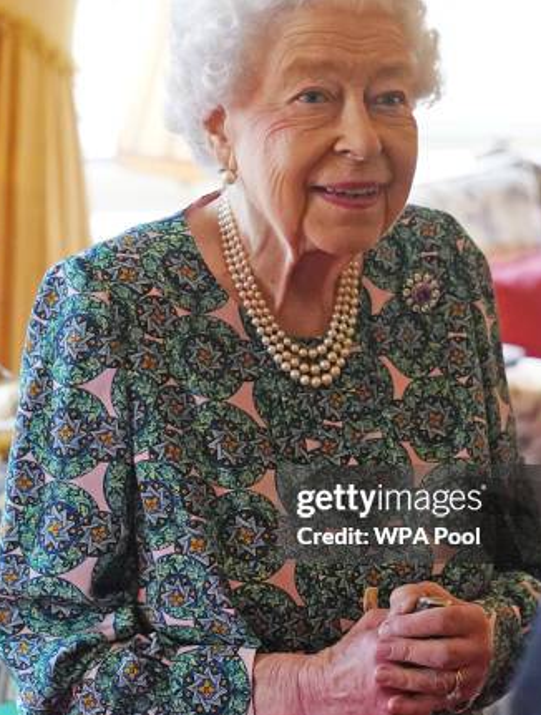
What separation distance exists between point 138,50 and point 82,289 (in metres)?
3.52

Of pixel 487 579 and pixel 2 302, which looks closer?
pixel 487 579

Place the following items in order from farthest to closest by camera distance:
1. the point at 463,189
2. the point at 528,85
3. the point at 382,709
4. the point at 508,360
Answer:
the point at 528,85 → the point at 463,189 → the point at 508,360 → the point at 382,709

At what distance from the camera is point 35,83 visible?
4495 mm

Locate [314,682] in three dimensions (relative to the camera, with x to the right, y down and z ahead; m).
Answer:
(0.03, 0.26, 1.30)

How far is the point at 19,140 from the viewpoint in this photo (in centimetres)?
452

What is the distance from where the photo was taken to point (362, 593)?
138cm

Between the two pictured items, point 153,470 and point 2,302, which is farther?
point 2,302

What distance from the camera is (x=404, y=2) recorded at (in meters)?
1.43

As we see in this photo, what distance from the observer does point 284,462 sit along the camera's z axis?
1.39 metres

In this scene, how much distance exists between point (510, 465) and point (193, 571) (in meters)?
0.34

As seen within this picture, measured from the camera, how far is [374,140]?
139 cm

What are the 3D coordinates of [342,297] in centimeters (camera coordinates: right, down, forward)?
(7, -5, 148)

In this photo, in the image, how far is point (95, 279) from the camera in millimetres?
1379

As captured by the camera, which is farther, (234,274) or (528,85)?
(528,85)

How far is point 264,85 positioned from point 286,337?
0.22 metres

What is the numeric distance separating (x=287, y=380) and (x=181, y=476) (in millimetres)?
140

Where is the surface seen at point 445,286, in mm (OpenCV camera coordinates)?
(161, -66, 1511)

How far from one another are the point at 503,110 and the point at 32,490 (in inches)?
190

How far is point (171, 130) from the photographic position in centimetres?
152

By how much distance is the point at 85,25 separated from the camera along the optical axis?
16.1ft

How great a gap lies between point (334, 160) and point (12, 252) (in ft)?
10.7

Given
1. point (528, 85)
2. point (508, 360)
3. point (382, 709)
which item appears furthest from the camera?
point (528, 85)
